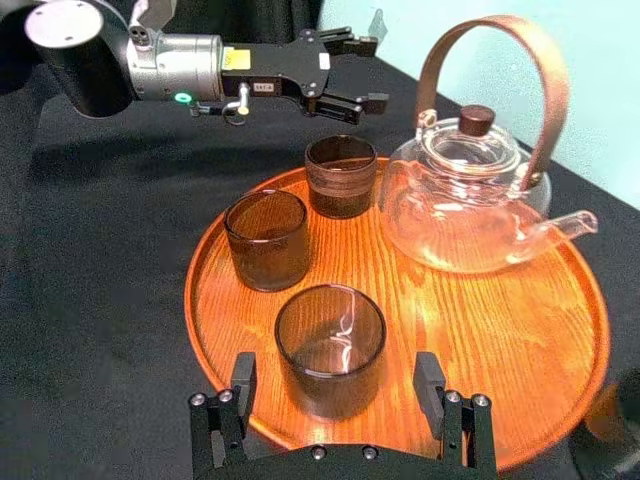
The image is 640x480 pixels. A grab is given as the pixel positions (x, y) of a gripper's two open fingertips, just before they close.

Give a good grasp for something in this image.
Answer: [[217, 249], [321, 233]]

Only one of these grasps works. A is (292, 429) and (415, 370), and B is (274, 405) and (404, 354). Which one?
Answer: B

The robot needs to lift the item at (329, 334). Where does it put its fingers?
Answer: [[262, 355], [400, 350]]

